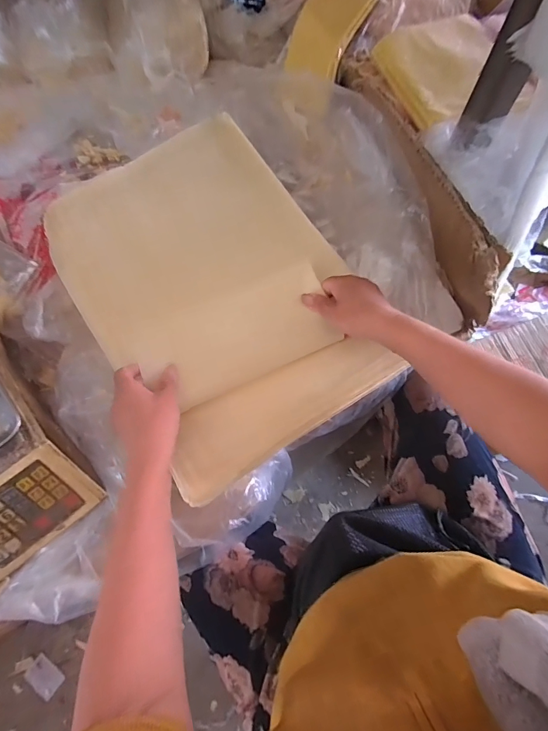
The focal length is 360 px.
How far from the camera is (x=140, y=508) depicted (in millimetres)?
331

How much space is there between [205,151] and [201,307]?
0.263 metres

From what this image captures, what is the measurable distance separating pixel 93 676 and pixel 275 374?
318 millimetres

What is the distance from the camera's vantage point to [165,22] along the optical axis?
0.583 m

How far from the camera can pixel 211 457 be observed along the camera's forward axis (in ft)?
1.381

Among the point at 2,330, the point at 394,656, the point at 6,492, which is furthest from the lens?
the point at 2,330

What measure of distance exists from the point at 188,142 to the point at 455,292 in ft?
1.555

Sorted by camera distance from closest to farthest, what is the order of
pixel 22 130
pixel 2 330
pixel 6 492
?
1. pixel 6 492
2. pixel 2 330
3. pixel 22 130

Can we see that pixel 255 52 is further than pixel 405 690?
Yes

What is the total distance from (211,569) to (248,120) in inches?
27.41

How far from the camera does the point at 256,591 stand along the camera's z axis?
0.455 metres

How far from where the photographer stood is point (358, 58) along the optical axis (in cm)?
59.3

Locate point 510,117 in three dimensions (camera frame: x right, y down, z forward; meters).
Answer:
(0.284, -0.298, 0.435)

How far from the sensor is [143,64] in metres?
0.591

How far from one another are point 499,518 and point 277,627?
0.307 metres

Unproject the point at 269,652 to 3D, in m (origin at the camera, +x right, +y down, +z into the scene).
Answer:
(-0.006, 0.336, 0.426)

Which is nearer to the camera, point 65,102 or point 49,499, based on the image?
point 49,499

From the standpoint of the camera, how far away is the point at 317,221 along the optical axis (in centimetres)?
57.3

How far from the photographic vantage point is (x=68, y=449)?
42.9 centimetres

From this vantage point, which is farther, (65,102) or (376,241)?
(65,102)

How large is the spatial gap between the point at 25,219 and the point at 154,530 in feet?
1.756

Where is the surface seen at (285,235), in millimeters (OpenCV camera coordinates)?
(16, -181, 507)

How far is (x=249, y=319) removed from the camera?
48.2 cm
